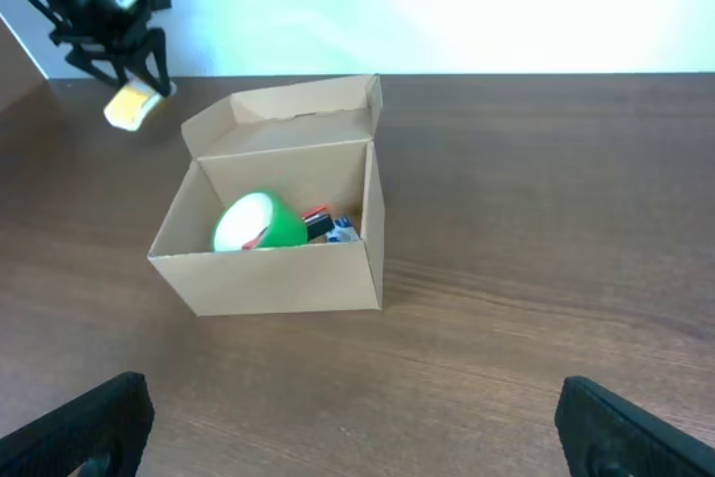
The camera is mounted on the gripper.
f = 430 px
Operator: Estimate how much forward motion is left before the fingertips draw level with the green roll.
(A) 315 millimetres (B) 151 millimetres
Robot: (A) 315 millimetres
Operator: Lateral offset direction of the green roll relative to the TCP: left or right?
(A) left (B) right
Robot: (A) left
